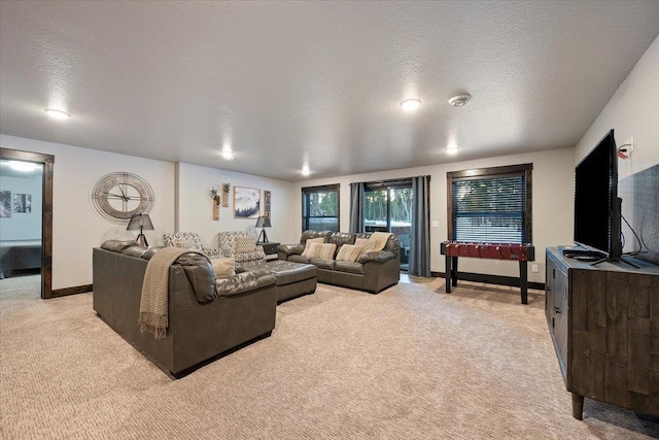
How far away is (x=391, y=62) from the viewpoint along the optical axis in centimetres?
204

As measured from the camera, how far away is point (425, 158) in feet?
17.3

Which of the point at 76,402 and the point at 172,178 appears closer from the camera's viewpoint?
the point at 76,402

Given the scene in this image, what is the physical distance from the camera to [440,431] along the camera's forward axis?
1596 millimetres

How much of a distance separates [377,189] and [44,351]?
241 inches

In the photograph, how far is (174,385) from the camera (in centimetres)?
203

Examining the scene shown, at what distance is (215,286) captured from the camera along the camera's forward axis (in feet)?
7.74

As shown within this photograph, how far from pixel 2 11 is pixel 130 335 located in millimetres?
2594

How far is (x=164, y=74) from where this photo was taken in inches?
87.9

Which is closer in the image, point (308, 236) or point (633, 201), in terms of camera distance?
point (633, 201)

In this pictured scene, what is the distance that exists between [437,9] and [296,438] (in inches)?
99.8

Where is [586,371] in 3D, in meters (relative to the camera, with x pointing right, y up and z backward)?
(1.56, -0.92, -1.66)

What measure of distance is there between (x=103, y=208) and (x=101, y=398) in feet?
13.2

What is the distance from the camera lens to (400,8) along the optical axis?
152 cm

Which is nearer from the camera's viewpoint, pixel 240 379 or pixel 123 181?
pixel 240 379

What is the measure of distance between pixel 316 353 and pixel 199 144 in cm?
361

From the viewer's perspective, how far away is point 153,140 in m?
4.12

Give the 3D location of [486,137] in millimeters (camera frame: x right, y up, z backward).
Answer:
(2264, 1188, -3930)

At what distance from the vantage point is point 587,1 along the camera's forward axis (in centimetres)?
148

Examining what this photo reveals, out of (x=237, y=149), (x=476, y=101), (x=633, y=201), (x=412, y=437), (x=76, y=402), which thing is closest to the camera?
(x=412, y=437)

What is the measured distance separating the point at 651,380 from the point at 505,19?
7.17ft

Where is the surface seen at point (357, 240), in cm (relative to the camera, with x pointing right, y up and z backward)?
(58, -42, -561)

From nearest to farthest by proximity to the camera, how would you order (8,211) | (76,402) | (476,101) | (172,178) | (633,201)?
(76,402)
(633,201)
(476,101)
(172,178)
(8,211)
